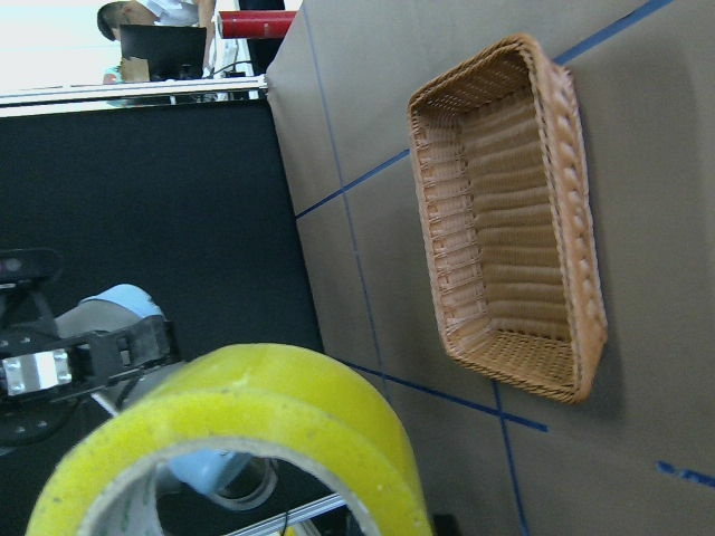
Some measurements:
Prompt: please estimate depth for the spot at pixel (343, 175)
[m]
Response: Around 1.063 m.

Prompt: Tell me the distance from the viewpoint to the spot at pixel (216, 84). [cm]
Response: Around 138.1 cm.

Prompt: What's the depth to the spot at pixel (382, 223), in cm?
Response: Around 94.0 cm.

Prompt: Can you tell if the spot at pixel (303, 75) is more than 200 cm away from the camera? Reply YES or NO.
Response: NO.

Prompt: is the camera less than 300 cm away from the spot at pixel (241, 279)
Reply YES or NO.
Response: YES.

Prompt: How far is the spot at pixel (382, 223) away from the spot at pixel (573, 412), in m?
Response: Around 0.477 m.

